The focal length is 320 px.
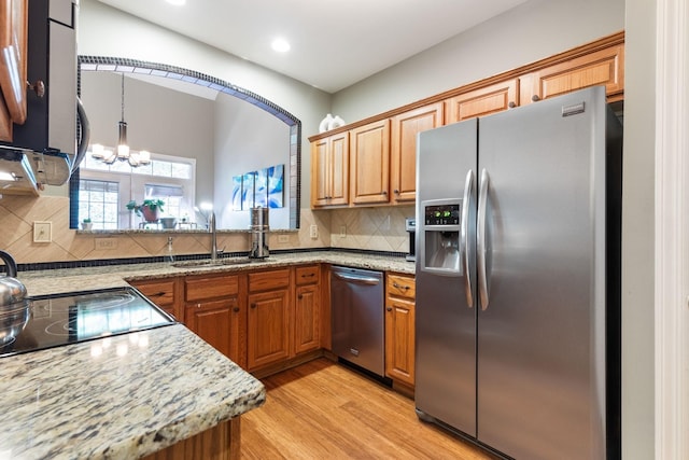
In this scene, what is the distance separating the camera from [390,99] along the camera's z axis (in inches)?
120

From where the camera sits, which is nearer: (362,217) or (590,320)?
(590,320)

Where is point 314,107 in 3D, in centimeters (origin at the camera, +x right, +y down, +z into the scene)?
(-33, -135, 352)

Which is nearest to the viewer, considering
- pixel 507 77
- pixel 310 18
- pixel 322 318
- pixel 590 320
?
pixel 590 320

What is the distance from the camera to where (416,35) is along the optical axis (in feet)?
8.34

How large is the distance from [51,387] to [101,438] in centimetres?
23

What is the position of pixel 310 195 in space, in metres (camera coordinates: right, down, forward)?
(-0.36, -0.37, 3.43)

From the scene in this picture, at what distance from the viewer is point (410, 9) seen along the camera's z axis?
2.23 m

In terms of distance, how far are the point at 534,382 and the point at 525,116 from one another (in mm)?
1232

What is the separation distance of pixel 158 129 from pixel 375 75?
4.50m

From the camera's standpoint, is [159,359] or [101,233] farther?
[101,233]

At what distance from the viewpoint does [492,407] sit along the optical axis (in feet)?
5.30

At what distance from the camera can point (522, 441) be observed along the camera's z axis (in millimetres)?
1509

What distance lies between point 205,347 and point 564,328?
1428mm

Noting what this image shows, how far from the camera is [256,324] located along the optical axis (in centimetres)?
242

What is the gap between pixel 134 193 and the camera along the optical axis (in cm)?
548

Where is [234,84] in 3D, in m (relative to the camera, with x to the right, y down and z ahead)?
(-0.99, -1.30, 2.87)

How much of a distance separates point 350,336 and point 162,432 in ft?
7.32

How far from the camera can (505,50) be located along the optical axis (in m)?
2.29

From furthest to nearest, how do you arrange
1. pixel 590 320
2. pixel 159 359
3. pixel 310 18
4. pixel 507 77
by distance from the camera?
pixel 310 18
pixel 507 77
pixel 590 320
pixel 159 359

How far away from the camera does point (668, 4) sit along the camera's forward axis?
0.96 meters

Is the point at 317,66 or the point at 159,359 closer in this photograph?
the point at 159,359

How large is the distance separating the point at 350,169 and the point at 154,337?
2.36 m
